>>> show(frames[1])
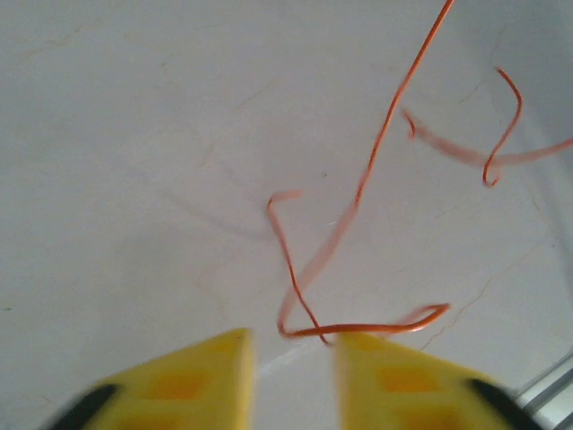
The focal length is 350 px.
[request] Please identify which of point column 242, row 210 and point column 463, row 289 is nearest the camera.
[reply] point column 242, row 210
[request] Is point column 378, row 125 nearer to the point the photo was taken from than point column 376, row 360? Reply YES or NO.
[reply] NO.
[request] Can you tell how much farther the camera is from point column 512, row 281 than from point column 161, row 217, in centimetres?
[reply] 8.4
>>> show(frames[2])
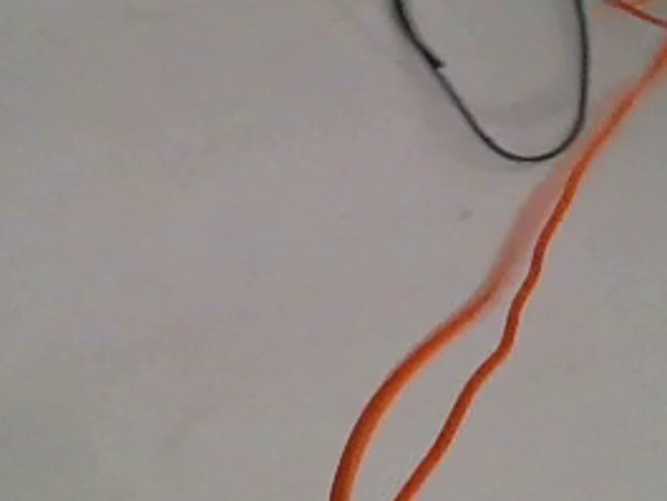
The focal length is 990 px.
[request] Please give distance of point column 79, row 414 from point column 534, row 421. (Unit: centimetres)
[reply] 11.6
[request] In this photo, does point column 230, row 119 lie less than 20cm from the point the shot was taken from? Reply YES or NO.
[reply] NO.
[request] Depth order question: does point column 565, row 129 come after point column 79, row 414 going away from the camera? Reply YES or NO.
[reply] YES.
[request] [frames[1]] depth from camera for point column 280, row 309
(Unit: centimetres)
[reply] 20.0
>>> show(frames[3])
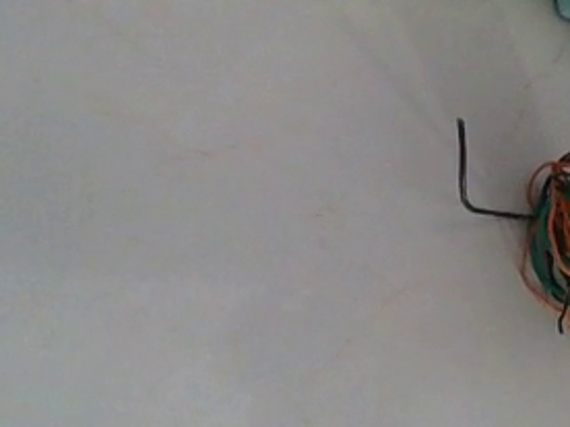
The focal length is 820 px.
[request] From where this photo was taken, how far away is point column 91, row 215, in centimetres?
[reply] 28.0
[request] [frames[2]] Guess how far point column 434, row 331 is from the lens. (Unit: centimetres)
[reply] 25.6
